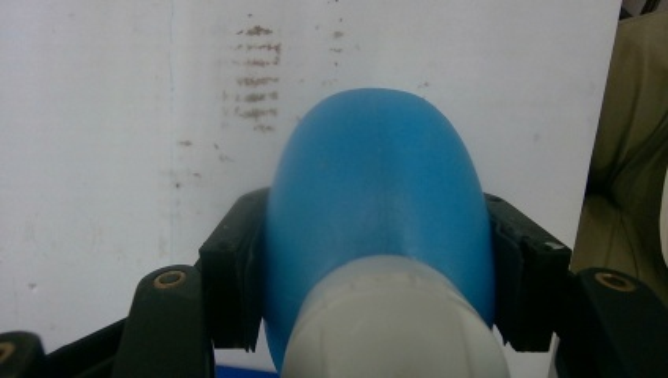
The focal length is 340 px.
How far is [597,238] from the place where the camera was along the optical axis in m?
0.38

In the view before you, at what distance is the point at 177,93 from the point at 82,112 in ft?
0.24

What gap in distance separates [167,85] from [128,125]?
0.137 feet

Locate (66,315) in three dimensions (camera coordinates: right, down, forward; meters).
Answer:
(-0.213, 0.102, 0.271)

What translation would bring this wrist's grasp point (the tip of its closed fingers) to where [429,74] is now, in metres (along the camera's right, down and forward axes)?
(0.055, -0.084, 0.120)

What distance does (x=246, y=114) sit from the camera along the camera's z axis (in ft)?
0.79

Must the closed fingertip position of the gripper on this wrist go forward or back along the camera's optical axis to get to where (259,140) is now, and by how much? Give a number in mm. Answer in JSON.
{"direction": "forward", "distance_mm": 131}

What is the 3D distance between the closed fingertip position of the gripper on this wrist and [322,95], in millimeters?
145

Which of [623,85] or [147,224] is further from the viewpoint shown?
[623,85]

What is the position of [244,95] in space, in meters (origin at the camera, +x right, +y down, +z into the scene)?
(-0.062, -0.066, 0.240)

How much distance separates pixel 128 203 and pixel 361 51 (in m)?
0.20

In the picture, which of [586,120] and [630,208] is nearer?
[586,120]

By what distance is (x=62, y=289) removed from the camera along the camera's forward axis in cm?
26.8

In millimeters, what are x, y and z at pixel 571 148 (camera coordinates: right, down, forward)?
(166, -28, 235)

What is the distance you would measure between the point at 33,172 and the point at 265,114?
18.4 centimetres

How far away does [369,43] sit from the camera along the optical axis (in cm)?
23.1

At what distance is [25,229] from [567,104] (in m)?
0.41

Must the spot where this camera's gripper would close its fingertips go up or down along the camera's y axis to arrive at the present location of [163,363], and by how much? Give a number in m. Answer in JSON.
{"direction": "down", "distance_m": 0.019}

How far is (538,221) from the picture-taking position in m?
0.24

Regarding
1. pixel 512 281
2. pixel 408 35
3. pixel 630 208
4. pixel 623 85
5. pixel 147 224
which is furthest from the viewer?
pixel 630 208

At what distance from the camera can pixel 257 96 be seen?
0.786 feet

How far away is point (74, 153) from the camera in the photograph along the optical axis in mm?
252

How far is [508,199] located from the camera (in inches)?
9.52

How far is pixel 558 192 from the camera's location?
0.24 meters

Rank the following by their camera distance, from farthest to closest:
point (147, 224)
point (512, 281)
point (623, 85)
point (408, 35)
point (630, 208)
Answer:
point (630, 208) → point (623, 85) → point (147, 224) → point (408, 35) → point (512, 281)

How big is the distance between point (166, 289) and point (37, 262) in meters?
0.29

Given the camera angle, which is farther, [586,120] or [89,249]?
[89,249]
